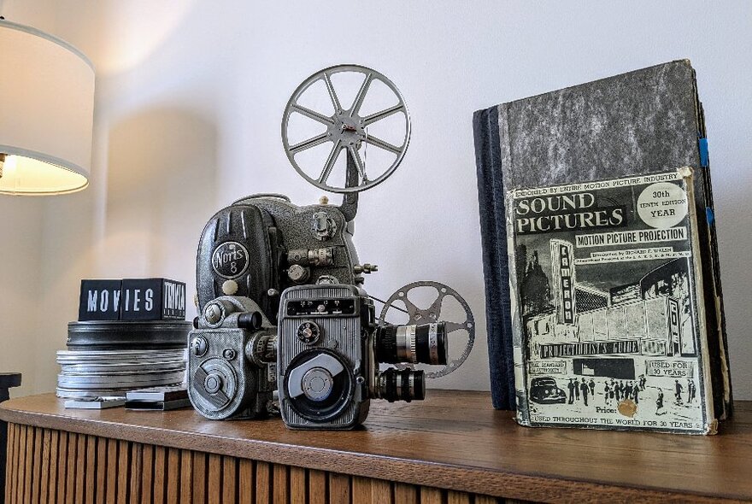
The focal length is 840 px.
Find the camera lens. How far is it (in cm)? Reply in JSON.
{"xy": [412, 343], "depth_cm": 61.8}
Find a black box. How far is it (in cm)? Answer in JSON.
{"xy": [152, 300], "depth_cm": 83.6}
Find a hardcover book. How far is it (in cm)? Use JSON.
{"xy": [599, 155], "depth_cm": 64.1}
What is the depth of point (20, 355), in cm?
114.7
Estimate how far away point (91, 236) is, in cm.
115.5
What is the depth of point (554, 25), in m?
0.82
